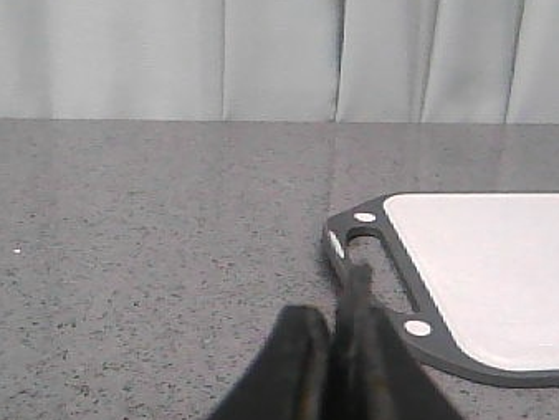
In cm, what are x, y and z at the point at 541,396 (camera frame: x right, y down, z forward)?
(13.7, 9.7, 41.9)

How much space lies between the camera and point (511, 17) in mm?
819

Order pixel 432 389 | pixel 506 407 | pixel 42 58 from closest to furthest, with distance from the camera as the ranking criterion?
pixel 432 389
pixel 506 407
pixel 42 58

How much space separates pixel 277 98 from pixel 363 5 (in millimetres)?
126

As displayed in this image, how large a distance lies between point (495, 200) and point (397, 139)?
0.572ft

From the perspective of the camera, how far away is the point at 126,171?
2.237 ft

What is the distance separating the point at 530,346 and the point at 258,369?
1.248ft

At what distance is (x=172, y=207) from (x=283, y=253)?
110 mm

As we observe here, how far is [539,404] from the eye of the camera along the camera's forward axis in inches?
16.19

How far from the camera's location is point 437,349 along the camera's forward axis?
443mm

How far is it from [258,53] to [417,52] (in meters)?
0.164

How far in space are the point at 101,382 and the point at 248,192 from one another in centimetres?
26.3

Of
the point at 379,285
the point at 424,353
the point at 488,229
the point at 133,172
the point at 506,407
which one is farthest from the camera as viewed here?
the point at 133,172

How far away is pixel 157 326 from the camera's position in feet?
1.530

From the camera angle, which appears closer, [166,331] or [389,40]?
[166,331]

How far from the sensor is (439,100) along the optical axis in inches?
33.33

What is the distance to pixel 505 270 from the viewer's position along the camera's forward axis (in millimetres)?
533

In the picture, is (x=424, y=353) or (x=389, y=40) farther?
(x=389, y=40)

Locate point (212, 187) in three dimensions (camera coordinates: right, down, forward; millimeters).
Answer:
(-54, -18, 657)

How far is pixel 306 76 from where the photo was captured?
2.668 ft

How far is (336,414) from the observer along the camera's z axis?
11.0 cm

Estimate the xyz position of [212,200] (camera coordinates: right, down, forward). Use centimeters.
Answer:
(-5.2, -0.7, 63.3)

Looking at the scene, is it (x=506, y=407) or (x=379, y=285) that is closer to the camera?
(x=506, y=407)
